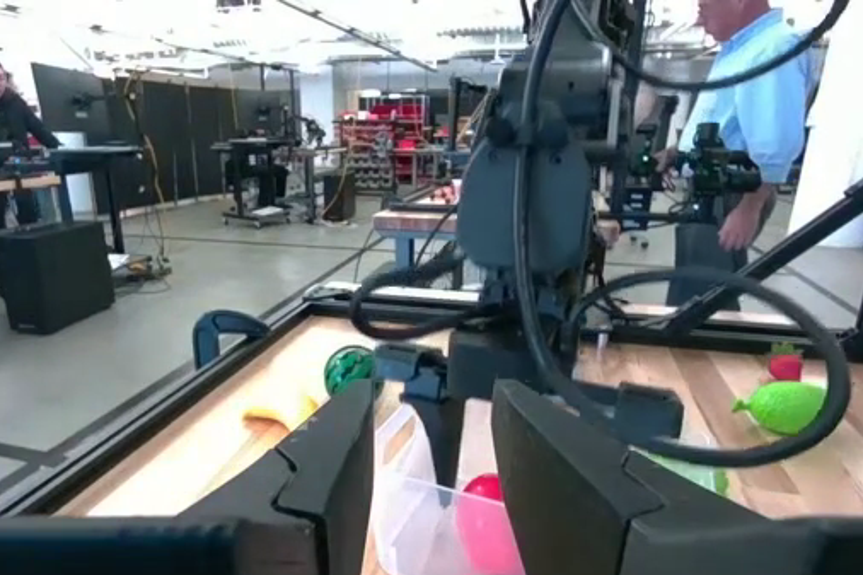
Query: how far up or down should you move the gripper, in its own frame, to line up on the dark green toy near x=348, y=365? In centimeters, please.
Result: down 17.7
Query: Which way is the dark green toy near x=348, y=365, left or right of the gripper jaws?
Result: left
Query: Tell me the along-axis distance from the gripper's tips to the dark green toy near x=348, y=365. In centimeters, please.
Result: 39.0
